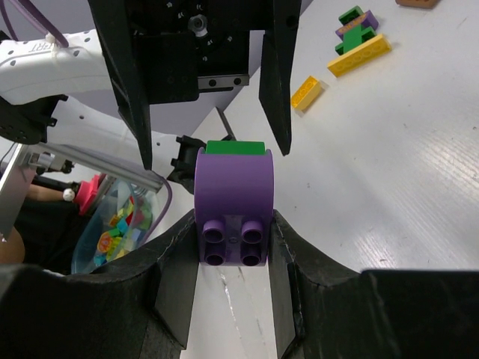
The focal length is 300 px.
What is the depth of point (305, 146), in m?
0.510
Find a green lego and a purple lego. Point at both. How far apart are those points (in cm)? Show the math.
Green lego: at (215, 147), depth ≈ 13.1 cm
Purple lego: at (233, 183), depth ≈ 11.9 cm
Offset across the image ≈ 1.8 cm
Depth offset = 13.1 - 11.9 = 1.2 cm
Straight-line distance = √(offset across the image² + depth offset²) = √(1.8² + 1.2²) = 2.2 cm
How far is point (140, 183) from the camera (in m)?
0.797
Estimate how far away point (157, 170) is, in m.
0.511
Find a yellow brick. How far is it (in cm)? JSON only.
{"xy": [376, 46], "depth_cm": 44.8}
